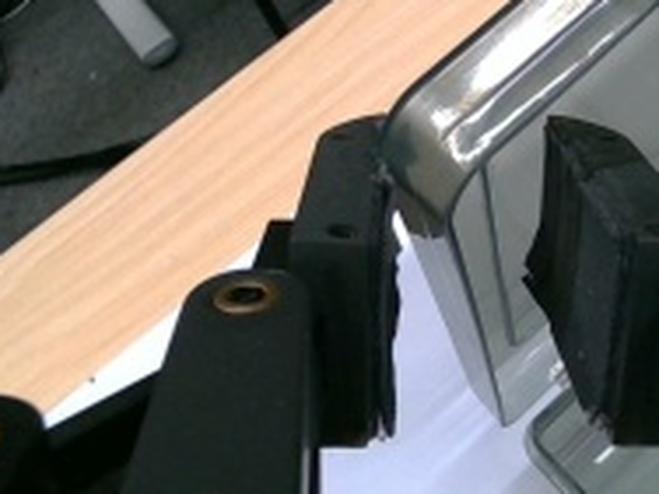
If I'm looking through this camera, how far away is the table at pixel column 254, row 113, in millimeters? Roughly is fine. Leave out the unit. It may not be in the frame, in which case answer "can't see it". 348
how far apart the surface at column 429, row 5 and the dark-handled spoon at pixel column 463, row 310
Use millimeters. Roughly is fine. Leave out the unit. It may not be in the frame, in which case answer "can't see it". can't see it
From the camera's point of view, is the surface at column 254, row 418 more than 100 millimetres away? nope
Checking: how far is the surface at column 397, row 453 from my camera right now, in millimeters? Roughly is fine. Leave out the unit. 234
